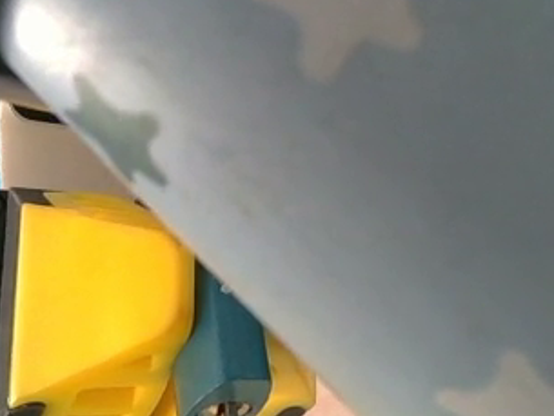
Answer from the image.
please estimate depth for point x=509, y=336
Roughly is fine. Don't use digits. Five centimetres.
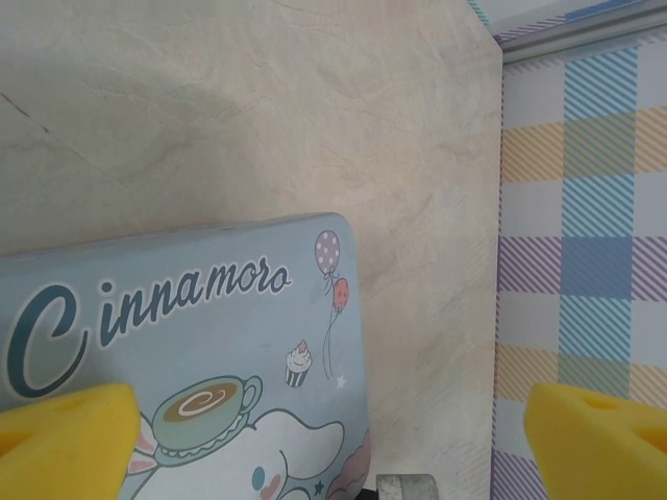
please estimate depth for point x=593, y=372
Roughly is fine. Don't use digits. Fifty-nine centimetres.
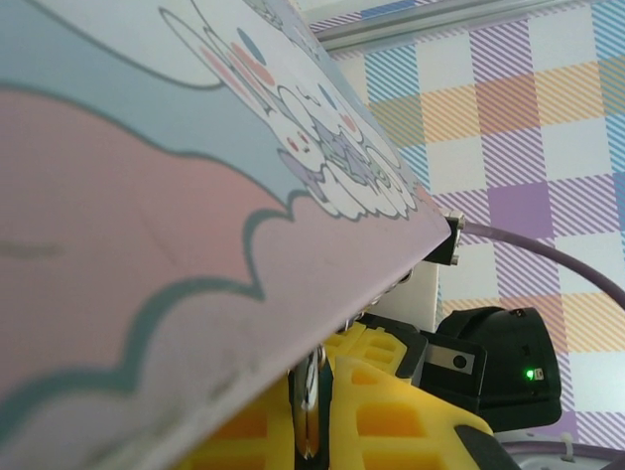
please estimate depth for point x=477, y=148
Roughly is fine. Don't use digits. Sixty-four centimetres.
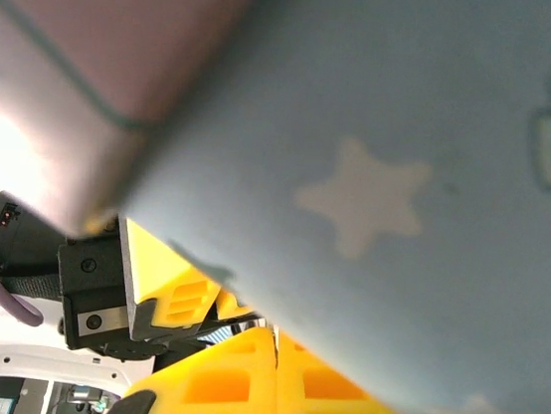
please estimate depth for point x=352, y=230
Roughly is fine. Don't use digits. Four centimetres.
